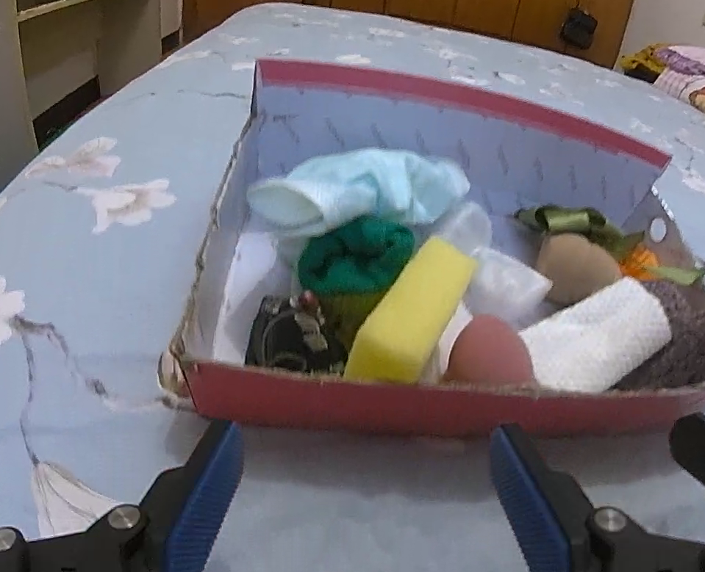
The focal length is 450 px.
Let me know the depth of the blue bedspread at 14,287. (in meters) 0.205 meters or so.
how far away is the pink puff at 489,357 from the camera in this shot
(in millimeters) The camera is 180 millimeters from the pink puff at 489,357.
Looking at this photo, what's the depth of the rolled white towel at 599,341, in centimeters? The camera is 19.3 centimeters from the rolled white towel at 599,341.
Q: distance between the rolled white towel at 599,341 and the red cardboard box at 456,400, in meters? Around 0.091 meters, point to point.
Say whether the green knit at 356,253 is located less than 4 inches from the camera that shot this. nope
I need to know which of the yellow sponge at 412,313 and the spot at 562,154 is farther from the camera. Farther: the spot at 562,154
